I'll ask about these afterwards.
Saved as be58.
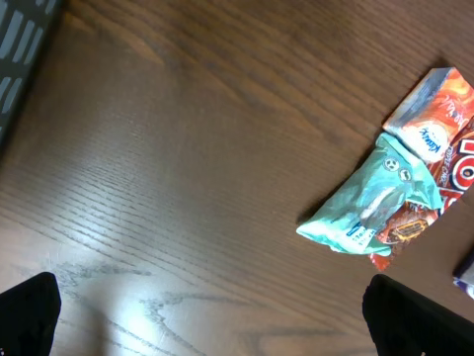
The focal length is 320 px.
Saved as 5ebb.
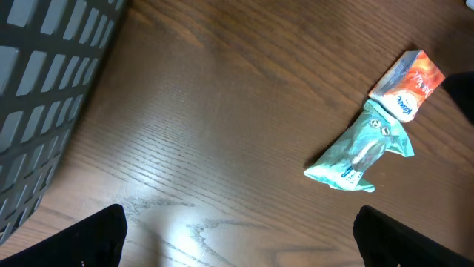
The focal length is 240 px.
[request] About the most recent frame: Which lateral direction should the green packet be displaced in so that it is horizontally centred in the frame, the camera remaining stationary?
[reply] Left.
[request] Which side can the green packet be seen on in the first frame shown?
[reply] Right.
